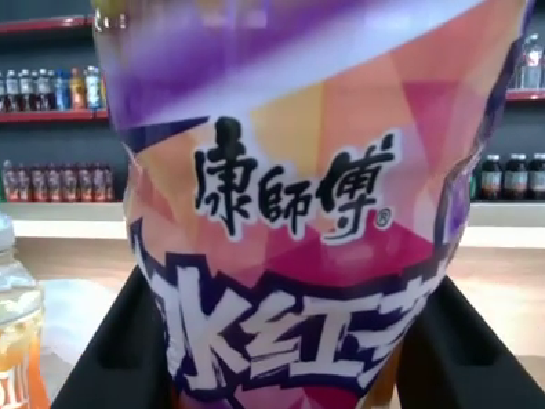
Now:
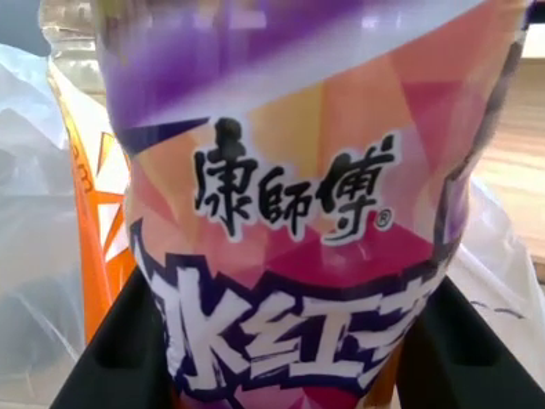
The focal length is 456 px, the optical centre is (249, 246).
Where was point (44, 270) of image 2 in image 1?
out of view
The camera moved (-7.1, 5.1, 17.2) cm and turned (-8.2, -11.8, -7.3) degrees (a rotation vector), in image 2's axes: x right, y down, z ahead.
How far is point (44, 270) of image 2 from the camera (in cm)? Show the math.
Match in image 1: out of view, so can't triangulate
Depth by eye ~ 24.7 cm
